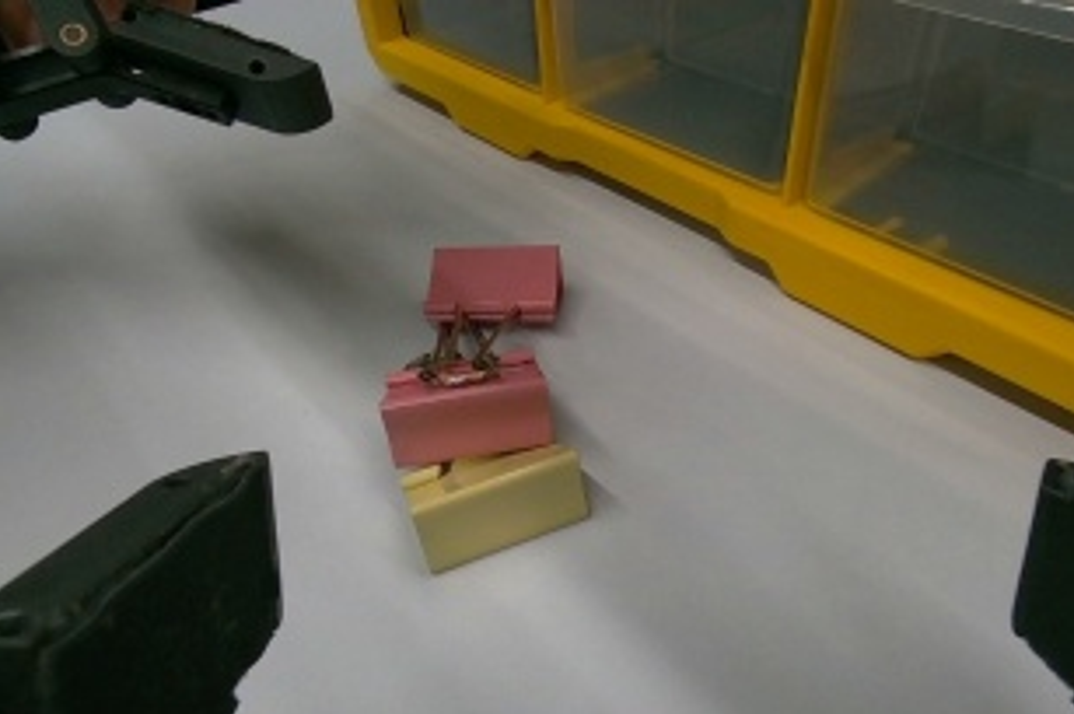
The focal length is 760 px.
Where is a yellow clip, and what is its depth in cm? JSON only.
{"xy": [498, 505], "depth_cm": 18.1}
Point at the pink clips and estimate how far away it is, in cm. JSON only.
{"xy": [467, 376], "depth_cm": 19.5}
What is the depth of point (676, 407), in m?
0.218
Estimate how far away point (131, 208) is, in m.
0.331
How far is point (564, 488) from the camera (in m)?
0.185
